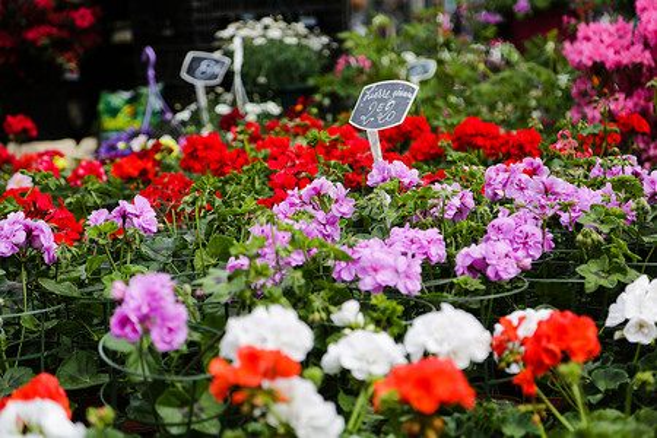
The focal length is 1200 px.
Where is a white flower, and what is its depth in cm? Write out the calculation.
Position in the image: (267, 333)
Opposite edges: (224, 336), (311, 333)
Apparent size = √((311 − 224)² + (336 − 333)²) = 87 px
True size ≈ 8.4 cm
Depth = focal length × true size / apparent size = 1200 × 8.4 / 87 = 115.9 cm
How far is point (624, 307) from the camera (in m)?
1.359
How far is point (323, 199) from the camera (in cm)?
155.6
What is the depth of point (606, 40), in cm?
243.0
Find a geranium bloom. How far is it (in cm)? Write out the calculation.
Position in the image: (427, 386)
Opposite edges: (374, 384), (473, 390)
Apparent size = √((473 − 374)² + (390 − 384)²) = 99 px
True size ≈ 9.1 cm
Depth = focal length × true size / apparent size = 1200 × 9.1 / 99 = 110.3 cm
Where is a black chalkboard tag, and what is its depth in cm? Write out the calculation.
Position in the image: (383, 108)
Opposite edges: (368, 139), (402, 81)
Apparent size = √((402 − 368)² + (139 − 81)²) = 67 px
True size ≈ 10.5 cm
Depth = focal length × true size / apparent size = 1200 × 10.5 / 67 = 188.1 cm
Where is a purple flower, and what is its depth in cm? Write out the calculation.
Position in the image: (149, 311)
Opposite edges: (114, 282), (183, 342)
Apparent size = √((183 − 114)² + (342 − 282)²) = 91 px
True size ≈ 9.2 cm
Depth = focal length × true size / apparent size = 1200 × 9.2 / 91 = 121.3 cm
